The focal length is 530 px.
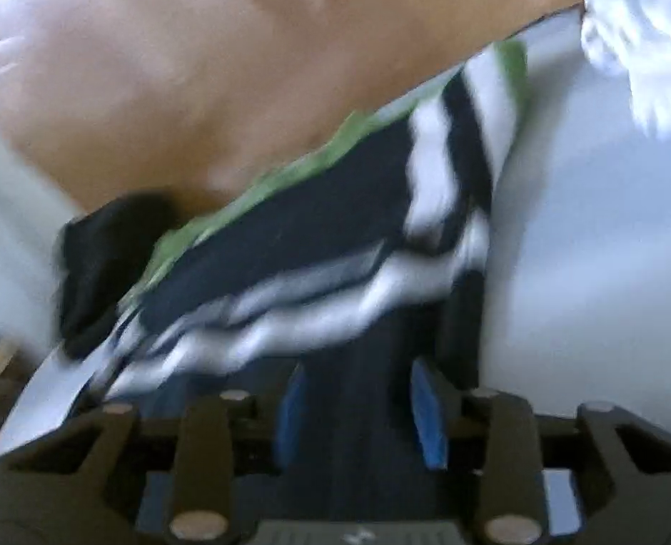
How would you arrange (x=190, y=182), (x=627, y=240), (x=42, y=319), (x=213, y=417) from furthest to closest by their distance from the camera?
(x=42, y=319) > (x=190, y=182) > (x=627, y=240) > (x=213, y=417)

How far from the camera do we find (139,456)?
0.083 m

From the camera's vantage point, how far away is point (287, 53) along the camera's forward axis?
19.22 inches

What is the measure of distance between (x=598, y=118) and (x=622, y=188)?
59 mm

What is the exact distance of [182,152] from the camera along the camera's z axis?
0.632 metres

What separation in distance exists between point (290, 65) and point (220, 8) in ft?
0.311

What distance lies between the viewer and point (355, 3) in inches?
16.87

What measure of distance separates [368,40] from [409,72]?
1.87 inches

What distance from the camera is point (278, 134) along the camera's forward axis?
0.560m

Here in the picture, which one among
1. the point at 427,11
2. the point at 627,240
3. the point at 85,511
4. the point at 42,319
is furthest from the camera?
the point at 42,319

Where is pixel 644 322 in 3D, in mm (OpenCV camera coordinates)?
(79, 14, 120)

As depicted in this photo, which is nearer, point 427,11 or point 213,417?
point 213,417

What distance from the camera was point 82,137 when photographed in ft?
2.237

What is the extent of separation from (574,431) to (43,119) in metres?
0.812

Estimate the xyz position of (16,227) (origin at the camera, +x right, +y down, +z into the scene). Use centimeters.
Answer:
(-72.7, -9.6, 105.1)

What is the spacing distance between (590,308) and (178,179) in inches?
24.16

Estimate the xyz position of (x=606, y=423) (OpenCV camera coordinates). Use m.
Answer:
(0.046, 0.027, 0.081)

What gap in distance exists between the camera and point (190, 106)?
0.579 meters

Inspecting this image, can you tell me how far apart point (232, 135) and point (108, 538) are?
57.3 cm

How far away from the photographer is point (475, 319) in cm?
16.3

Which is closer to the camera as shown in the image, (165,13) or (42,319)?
(165,13)

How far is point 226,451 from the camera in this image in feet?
0.254

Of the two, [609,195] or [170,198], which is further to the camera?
[170,198]
